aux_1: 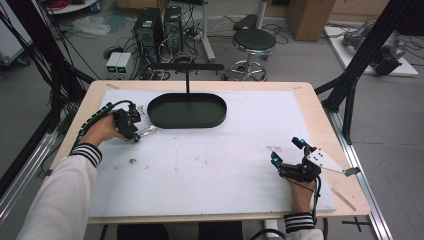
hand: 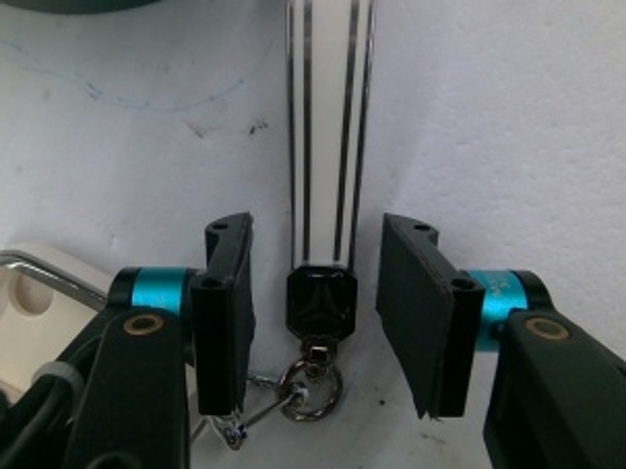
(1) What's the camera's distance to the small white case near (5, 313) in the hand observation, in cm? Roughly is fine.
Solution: approx. 12 cm
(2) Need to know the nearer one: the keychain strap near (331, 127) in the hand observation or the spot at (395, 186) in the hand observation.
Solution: the keychain strap near (331, 127) in the hand observation
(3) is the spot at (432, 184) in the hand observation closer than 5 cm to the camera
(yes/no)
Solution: no
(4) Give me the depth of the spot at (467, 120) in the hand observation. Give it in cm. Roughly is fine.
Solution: approx. 11 cm
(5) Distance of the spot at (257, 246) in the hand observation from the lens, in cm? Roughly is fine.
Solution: approx. 11 cm
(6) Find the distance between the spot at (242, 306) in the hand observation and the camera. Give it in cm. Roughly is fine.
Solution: approx. 8 cm
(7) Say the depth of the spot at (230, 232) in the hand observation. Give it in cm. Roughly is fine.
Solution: approx. 9 cm
